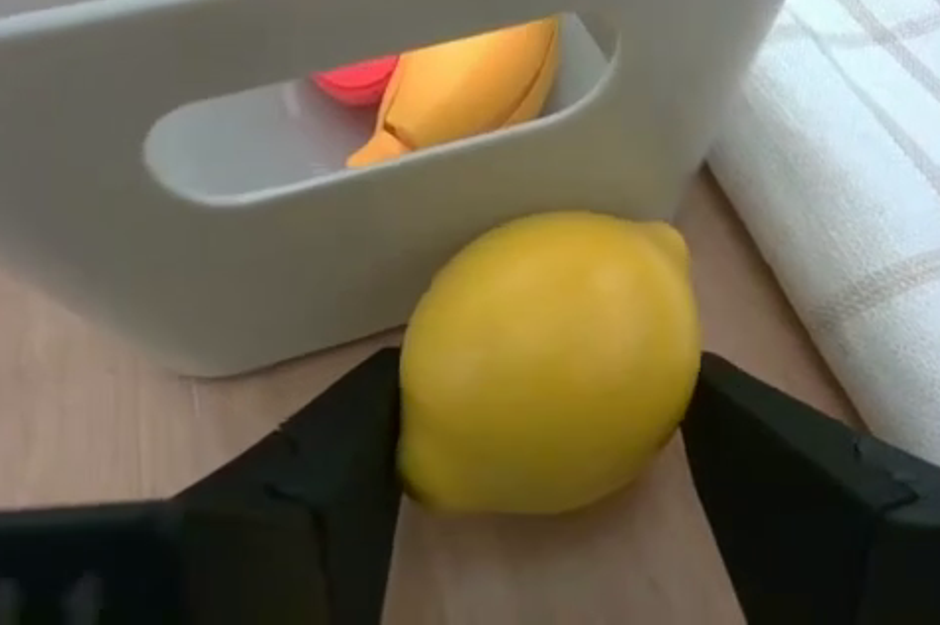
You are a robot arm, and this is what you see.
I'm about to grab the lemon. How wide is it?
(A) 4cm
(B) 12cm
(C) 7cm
(A)
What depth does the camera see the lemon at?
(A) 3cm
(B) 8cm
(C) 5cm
(B)
